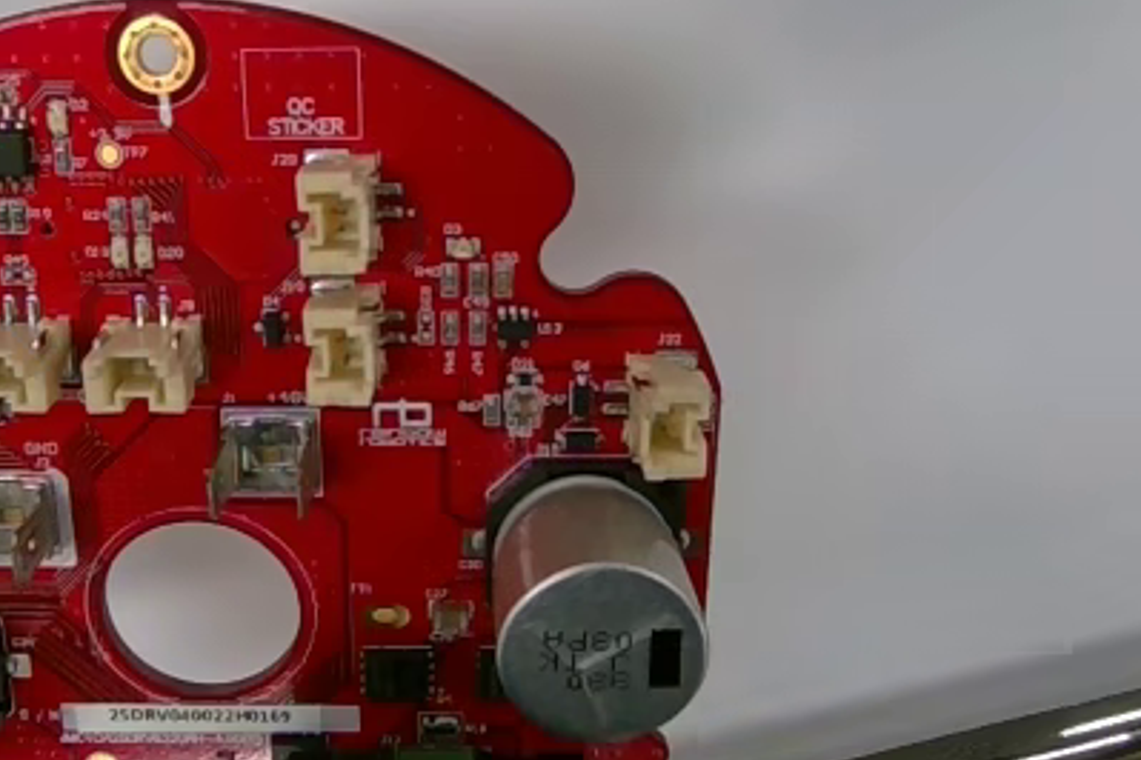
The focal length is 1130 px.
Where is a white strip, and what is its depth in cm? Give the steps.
Location: (75, 721)
Endpoints: (64, 721), (358, 721)
Size in the image = 358 - 64 = 294 px
True size ~ 2.9 cm
Depth = focal length * true size / size in the image = 1130 * 2.9 / 294 = 11.1 cm
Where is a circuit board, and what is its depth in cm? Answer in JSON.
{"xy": [12, 315], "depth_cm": 9.9}
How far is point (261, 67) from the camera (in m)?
0.093
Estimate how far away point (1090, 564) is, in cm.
15.7
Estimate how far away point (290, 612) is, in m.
0.108
